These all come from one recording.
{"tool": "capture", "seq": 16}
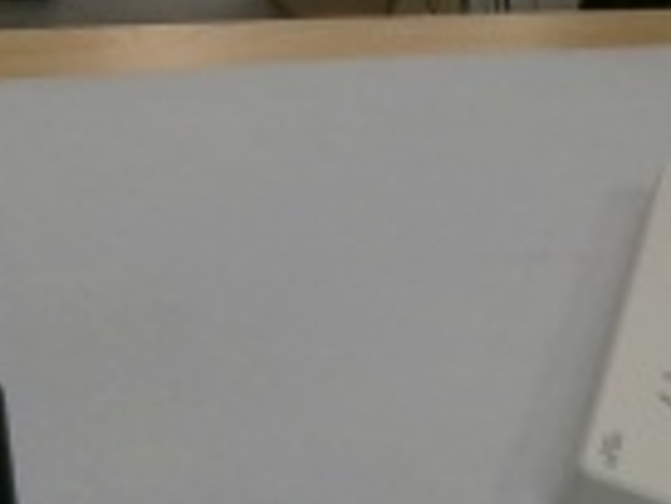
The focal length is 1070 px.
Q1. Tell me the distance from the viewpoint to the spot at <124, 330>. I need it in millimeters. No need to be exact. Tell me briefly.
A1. Roughly 329 millimetres.

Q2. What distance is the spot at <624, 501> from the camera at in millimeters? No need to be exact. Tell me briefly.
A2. Close to 270 millimetres.

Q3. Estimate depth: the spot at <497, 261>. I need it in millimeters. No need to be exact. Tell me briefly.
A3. The spot at <497, 261> sits about 397 millimetres away.

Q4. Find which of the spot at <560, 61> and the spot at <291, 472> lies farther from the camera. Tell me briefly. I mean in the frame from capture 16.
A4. The spot at <560, 61> is further away.

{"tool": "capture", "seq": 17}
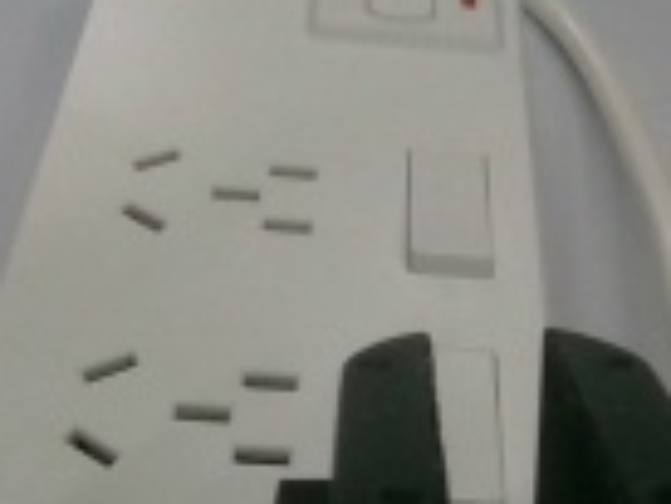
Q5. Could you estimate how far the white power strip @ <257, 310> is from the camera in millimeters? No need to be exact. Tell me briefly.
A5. That's 163 millimetres.

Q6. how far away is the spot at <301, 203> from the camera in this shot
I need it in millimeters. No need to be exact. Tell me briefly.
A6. That's 179 millimetres.

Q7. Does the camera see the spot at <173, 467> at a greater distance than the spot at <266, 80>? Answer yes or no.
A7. no

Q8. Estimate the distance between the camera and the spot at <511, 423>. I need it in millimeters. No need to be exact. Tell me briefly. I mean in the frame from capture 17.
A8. Approximately 151 millimetres.

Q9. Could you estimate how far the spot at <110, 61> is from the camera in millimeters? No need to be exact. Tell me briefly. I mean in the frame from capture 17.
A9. 201 millimetres, roughly.

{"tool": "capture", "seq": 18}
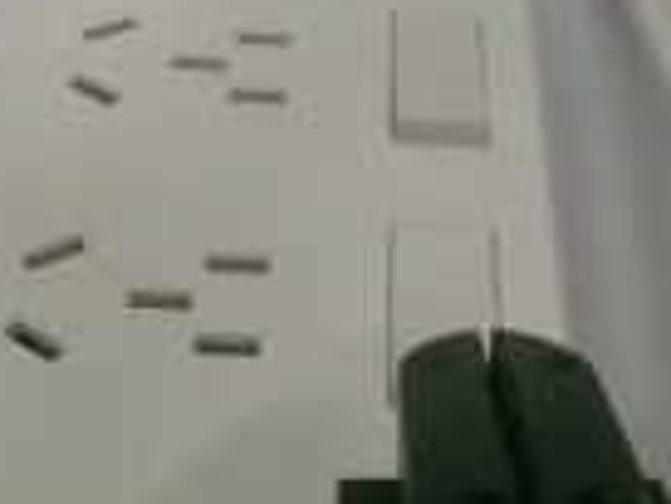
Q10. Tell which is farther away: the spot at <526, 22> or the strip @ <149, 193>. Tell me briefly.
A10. Probably the spot at <526, 22>.

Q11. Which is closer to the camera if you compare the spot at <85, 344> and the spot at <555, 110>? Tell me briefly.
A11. The spot at <85, 344> is in front.

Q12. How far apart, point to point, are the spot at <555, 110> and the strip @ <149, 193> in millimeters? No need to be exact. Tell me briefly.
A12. It's about 83 millimetres.

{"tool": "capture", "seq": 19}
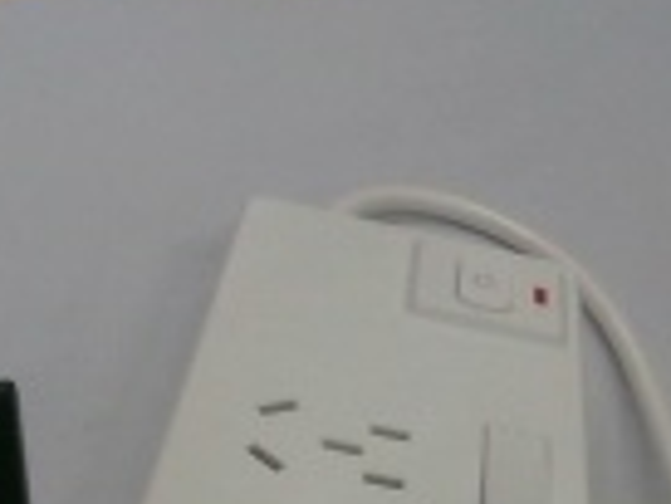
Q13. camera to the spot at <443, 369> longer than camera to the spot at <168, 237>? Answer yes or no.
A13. no

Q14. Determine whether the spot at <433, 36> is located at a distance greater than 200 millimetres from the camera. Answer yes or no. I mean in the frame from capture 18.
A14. no

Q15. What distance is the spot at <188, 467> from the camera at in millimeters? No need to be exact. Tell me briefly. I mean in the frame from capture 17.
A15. It's roughly 144 millimetres from the lens.

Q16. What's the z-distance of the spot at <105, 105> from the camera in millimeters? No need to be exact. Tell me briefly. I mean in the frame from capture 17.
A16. Approximately 193 millimetres.

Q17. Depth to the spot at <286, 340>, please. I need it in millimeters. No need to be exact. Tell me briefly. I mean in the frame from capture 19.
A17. 228 millimetres or so.

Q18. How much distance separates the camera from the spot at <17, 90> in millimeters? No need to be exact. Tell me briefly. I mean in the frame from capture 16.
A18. Approximately 450 millimetres.

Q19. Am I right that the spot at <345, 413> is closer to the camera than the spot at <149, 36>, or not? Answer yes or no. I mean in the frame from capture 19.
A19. yes

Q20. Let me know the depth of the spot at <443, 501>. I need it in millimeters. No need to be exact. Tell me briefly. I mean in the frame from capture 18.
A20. Approximately 77 millimetres.

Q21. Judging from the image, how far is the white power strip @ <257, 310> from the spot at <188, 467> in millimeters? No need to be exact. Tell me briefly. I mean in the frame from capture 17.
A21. Best guess: 29 millimetres.

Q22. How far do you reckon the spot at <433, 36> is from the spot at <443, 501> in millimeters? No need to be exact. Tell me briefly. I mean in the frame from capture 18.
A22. About 103 millimetres.

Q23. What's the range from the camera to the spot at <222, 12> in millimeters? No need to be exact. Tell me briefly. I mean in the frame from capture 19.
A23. Roughly 388 millimetres.

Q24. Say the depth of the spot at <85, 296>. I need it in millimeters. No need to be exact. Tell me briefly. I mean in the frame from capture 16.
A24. I'd estimate 341 millimetres.

